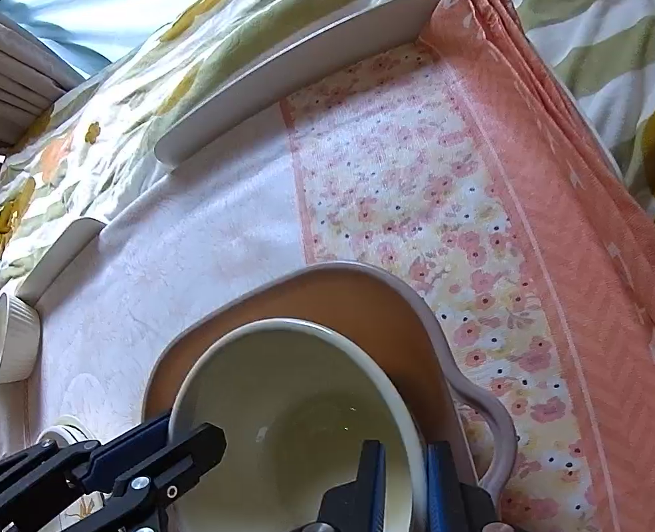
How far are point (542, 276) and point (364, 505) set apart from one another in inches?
5.15

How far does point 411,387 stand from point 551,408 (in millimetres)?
73

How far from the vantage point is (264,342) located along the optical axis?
0.450 feet

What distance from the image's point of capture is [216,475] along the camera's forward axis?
14.5cm

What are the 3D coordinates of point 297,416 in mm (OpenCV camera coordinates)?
(-13, 59, 155)

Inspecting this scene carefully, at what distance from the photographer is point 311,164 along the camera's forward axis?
25.4cm

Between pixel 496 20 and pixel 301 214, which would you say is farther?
pixel 301 214

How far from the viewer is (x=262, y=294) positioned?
153mm

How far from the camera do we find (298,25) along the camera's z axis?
562 mm

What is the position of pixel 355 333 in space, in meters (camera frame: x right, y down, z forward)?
(0.009, 0.022, 0.133)

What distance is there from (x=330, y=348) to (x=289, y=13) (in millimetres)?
613

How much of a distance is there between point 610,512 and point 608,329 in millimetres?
79

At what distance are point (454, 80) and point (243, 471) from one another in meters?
0.240

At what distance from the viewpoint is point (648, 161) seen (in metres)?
0.314

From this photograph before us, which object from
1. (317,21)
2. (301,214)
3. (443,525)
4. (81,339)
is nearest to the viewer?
(443,525)

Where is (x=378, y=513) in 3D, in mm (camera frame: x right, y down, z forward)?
(10, 53, 76)

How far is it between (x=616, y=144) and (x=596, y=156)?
0.291 metres

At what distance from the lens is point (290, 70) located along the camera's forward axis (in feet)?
0.882

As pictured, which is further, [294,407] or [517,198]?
[517,198]

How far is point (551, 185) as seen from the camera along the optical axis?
0.563ft

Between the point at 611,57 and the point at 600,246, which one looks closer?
the point at 600,246

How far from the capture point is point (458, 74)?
0.732ft

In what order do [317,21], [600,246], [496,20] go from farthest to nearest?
[317,21]
[496,20]
[600,246]
